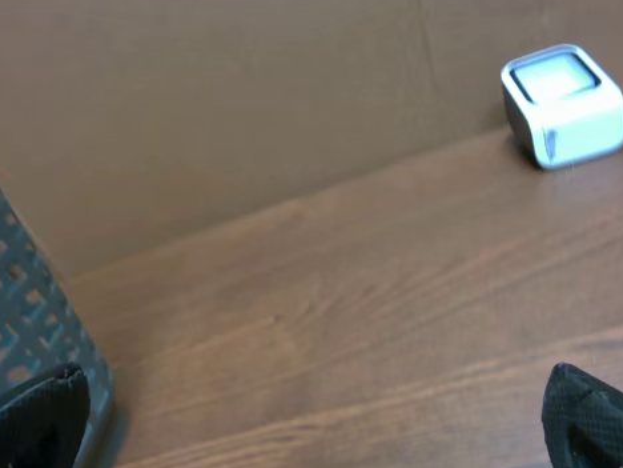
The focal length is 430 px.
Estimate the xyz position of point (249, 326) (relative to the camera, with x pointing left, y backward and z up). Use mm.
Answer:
(61, -423, -90)

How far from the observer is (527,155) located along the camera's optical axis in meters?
0.505

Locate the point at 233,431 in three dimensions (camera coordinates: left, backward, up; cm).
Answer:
(5.8, -32.2, -14.7)

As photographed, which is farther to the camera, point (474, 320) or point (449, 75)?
point (449, 75)

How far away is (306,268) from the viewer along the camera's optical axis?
47.2cm

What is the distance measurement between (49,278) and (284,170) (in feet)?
1.249

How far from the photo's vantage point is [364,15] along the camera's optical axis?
540 millimetres

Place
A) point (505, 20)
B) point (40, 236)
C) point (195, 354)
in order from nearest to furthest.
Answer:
point (195, 354), point (505, 20), point (40, 236)

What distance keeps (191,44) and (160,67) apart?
52 millimetres

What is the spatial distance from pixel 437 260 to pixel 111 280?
0.469m

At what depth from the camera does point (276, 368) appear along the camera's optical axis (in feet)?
1.183

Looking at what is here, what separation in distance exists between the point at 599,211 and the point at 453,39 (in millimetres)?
296

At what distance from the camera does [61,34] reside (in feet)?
1.809

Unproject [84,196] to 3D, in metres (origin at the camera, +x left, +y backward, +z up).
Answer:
(0.349, -0.663, 0.057)

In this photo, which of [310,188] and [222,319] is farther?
[310,188]

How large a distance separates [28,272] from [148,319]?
8.53 inches

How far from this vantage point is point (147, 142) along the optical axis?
62.0cm

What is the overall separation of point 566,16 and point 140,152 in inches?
23.53

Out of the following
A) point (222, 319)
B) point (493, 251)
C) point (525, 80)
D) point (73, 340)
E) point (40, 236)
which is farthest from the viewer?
point (40, 236)

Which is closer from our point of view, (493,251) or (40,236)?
(493,251)

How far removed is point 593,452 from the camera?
74 mm

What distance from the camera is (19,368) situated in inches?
10.68

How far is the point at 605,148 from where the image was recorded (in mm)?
443
